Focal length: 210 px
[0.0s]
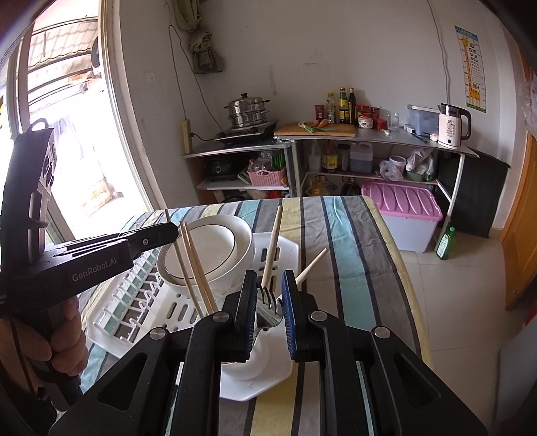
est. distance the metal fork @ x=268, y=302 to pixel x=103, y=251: 0.102 m
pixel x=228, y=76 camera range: 1.269 m
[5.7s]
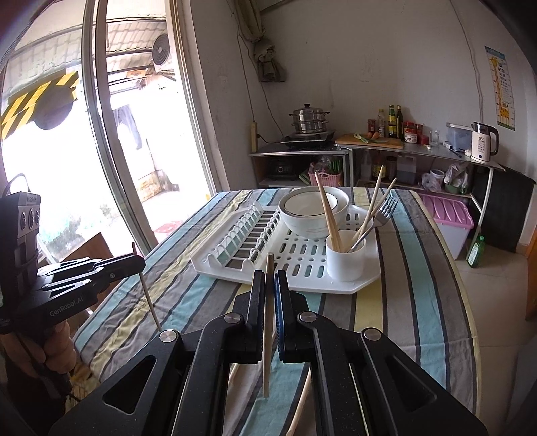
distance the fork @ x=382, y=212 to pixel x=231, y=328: 0.303 m
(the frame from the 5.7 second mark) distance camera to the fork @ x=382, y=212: 0.293 m
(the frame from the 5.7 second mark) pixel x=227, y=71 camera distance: 1.138 m
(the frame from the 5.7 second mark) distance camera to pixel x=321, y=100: 1.431 m
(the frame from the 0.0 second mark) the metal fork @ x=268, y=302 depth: 0.121 m
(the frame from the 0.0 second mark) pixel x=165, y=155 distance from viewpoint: 1.127 m
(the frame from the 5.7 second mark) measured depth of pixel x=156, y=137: 2.649 m
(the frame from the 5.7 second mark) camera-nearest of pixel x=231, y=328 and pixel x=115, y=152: Pixel x=231, y=328
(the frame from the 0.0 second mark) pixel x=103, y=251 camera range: 0.087 m
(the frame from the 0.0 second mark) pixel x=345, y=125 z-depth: 1.085 m
